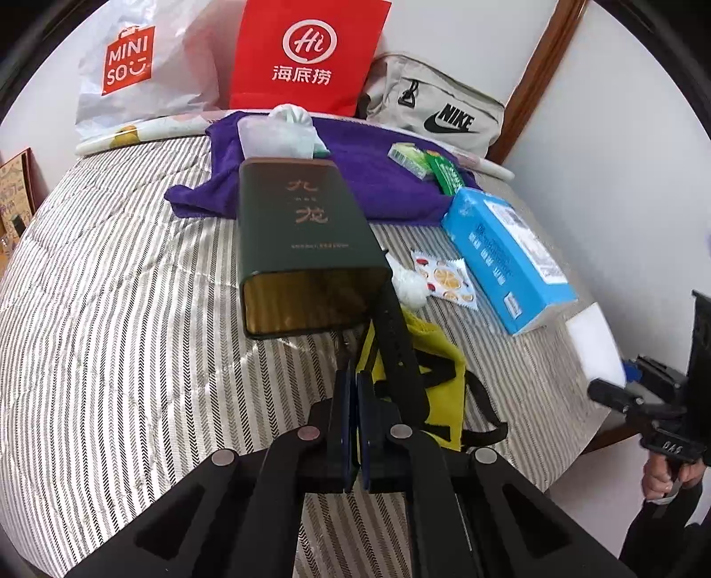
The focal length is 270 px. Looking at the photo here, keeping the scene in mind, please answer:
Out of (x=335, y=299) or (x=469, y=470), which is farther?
(x=335, y=299)

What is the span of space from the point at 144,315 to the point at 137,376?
0.044m

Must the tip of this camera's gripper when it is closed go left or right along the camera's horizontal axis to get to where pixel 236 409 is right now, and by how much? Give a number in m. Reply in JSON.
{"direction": "left", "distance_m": 0.064}

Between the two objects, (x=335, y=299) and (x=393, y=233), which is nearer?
(x=335, y=299)

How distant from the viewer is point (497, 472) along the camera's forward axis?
0.186ft

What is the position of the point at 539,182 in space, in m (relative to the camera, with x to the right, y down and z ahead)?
(0.523, -0.351, 0.565)

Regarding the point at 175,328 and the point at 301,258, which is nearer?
the point at 301,258

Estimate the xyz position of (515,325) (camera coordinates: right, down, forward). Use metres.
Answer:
(0.152, 0.016, 0.220)

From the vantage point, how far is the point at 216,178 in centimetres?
18.6

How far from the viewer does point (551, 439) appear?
0.587 ft

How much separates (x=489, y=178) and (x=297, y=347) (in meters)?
0.586

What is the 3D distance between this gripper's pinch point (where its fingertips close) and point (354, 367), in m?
0.029

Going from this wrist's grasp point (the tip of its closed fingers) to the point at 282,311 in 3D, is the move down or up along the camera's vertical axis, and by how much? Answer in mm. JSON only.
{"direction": "up", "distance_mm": 33}

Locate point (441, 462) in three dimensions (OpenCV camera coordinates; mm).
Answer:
(25, 43, 65)

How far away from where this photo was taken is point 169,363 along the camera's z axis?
0.446 ft

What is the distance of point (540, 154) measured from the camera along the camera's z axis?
1.748 feet

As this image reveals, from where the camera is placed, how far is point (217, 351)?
0.150 meters

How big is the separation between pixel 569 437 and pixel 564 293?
145 mm

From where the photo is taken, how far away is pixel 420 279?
0.210 meters

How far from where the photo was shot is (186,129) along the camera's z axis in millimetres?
273

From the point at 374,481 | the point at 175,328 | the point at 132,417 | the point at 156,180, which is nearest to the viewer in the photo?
the point at 374,481

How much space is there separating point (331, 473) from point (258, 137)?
11.44 inches

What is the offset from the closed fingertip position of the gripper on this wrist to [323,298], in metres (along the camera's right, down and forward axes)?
(-0.015, -0.040, 0.017)

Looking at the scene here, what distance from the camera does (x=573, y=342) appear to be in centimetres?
16.1

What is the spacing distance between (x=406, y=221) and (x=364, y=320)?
0.483ft

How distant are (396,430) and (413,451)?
0.034 feet

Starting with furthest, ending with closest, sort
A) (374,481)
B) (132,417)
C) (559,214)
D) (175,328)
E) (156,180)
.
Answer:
1. (559,214)
2. (156,180)
3. (175,328)
4. (132,417)
5. (374,481)
